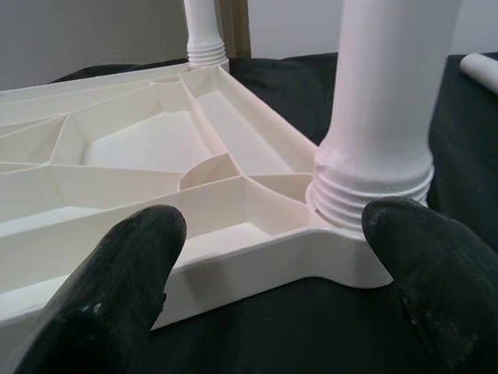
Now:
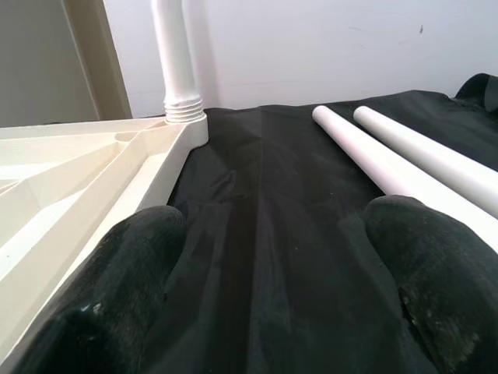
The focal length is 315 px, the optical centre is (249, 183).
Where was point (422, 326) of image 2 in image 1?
on the gripper
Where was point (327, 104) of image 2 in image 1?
[486, 54]
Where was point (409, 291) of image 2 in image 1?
on the gripper
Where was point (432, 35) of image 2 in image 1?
out of view
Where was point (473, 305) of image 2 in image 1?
on the gripper
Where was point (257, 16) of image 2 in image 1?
out of view
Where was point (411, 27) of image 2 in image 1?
out of view
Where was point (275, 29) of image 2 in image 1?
out of view
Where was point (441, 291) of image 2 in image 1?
on the gripper
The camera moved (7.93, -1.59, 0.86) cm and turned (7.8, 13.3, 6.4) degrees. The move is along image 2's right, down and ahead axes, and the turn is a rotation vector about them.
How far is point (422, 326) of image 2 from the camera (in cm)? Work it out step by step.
Match in image 1: it moves with the camera, so can't triangulate
Depth by eye ≈ 7.1 cm
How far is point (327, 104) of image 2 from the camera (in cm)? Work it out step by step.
Match in image 1: (486, 54)
Lens distortion: small
Without the rotation = (486, 54) rotated by (-7.8, -13.3, -6.4) degrees = (369, 97)
Disparity in x = 369 − 327 = 42 px
Pixels from centre = 369 − 249 = 120 px
Depth = (focal length × move right − pixels from centre × move ahead) / disparity = (315 × 7.93 − 120 × 0.86) / 42 = (2497.95 − 103.2) / 42 = 2394.75 / 42 = 57.0 cm
